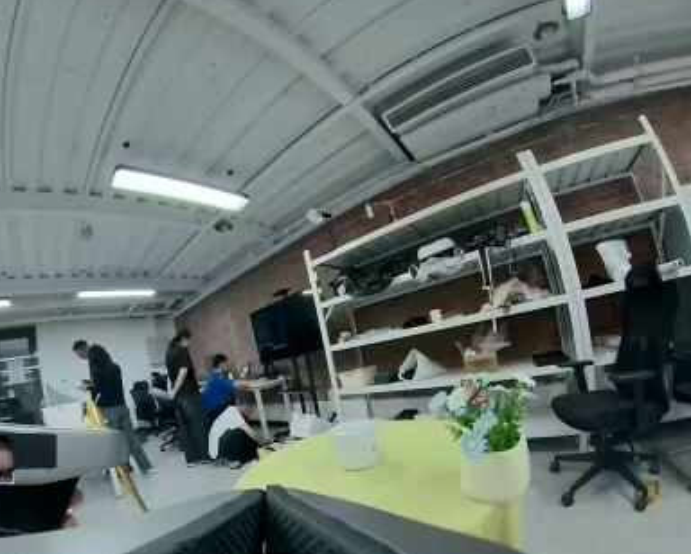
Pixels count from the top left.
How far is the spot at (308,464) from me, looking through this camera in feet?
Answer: approximately 1.9 feet
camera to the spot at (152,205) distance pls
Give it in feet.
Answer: approximately 8.8 feet
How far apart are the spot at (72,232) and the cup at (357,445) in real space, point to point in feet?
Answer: approximately 13.0 feet
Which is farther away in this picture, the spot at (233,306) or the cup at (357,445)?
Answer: the spot at (233,306)
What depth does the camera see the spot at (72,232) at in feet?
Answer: approximately 7.9 feet
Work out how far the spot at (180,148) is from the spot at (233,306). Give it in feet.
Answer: approximately 9.9 feet
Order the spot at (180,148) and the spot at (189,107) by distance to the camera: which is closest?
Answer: the spot at (189,107)
